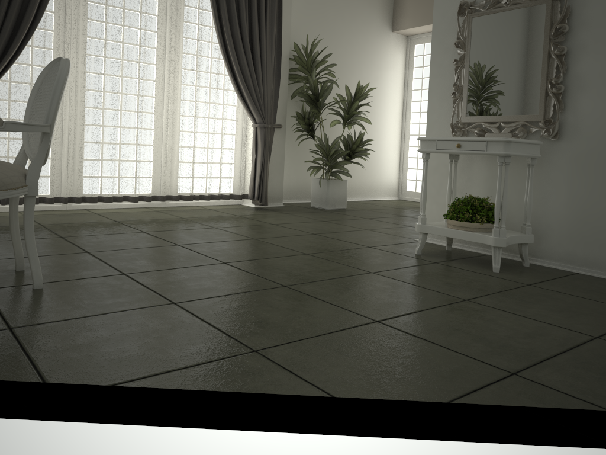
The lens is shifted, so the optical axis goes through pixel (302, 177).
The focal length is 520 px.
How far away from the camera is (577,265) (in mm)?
3257

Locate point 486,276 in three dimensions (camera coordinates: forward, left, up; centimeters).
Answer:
(301, -106, -57)

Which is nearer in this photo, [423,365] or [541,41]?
[423,365]

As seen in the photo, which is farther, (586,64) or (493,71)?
(493,71)

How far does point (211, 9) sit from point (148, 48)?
77 cm

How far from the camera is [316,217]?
540 cm

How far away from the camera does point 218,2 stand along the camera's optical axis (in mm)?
5384

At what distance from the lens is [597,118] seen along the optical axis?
10.4 feet

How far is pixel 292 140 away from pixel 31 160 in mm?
4395

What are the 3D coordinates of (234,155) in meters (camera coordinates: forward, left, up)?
(5.84, 0.76, 0.25)

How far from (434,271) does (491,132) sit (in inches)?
48.1

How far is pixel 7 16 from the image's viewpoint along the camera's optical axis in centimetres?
415

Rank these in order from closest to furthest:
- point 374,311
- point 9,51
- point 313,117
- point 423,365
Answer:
1. point 423,365
2. point 374,311
3. point 9,51
4. point 313,117

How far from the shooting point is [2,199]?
438 cm

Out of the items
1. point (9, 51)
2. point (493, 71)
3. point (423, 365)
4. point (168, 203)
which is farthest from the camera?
point (168, 203)

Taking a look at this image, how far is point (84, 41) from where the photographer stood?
470 cm

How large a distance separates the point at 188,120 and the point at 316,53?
2.03 meters

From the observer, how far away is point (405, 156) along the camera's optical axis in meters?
8.00

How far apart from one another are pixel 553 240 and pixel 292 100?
13.1 ft

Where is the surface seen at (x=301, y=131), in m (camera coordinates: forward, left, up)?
(6.32, 0.02, 0.57)

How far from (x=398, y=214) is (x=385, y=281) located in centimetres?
327

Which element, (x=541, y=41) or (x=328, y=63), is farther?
(x=328, y=63)

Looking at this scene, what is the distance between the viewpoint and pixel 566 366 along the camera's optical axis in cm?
172
